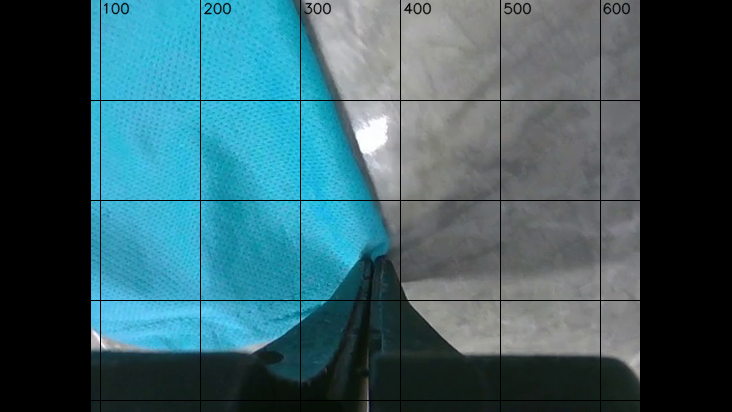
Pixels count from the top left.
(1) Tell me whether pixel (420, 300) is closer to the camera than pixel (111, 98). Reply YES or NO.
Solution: NO.
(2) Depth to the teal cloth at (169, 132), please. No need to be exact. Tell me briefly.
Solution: Roughly 13 cm.
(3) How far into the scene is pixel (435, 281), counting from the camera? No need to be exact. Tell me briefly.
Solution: It's about 15 cm away.
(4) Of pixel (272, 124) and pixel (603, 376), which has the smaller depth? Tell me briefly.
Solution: Pixel (603, 376) is in front.
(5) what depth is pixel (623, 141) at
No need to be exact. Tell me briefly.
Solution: It's roughly 11 cm from the lens.
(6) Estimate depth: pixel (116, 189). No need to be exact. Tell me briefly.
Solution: Looks like 15 cm.
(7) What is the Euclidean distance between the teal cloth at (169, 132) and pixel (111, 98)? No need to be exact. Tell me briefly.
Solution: ~2 cm
